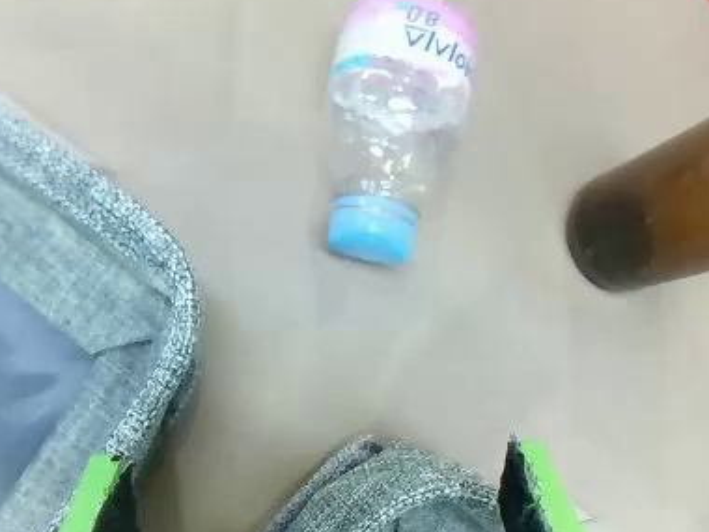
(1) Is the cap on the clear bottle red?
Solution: No, it's blue.
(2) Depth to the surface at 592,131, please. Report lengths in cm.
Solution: 31.1 cm
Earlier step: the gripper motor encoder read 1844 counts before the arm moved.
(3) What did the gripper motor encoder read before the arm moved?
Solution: It read 1844 counts.
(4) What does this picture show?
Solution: A clear plastic bottle and a brown cylindrical object lie on a pale surface near grey fabric containers, with green-and-black gripper fingers at the bottom edge.
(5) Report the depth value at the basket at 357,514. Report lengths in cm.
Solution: 17.5 cm
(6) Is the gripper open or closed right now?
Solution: The gripper is open.
